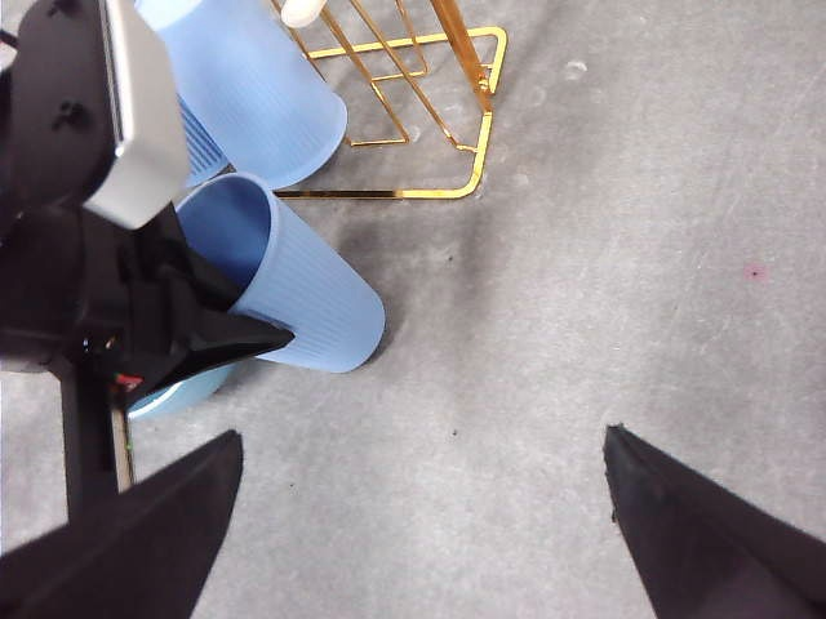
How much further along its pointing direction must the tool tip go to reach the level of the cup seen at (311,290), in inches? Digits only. 5.4
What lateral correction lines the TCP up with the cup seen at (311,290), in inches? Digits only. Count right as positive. -2.0
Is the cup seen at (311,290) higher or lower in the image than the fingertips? higher
